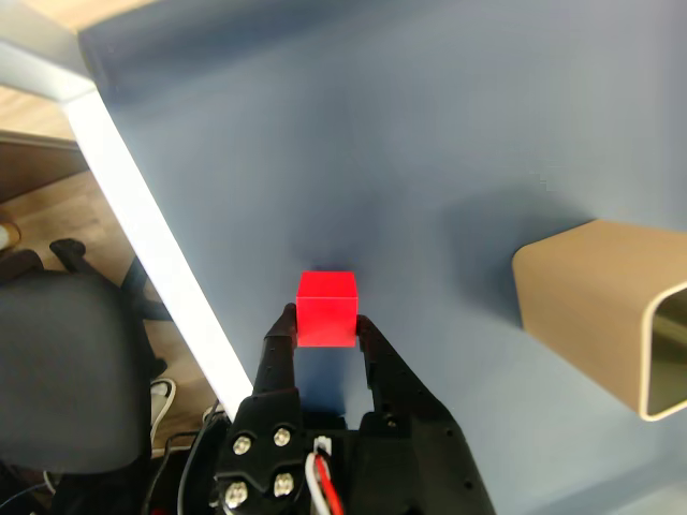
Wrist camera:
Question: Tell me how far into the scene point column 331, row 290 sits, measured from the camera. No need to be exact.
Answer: Approximately 6 inches.

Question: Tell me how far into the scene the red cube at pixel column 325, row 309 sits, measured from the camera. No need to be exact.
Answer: Approximately 5 inches.

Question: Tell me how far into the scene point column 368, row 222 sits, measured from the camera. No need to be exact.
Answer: Approximately 7 inches.

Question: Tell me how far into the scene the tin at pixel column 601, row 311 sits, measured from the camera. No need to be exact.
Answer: Approximately 5 inches.

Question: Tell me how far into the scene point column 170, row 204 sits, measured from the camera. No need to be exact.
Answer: Approximately 7 inches.

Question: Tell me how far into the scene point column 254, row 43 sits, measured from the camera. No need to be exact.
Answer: Approximately 6 inches.

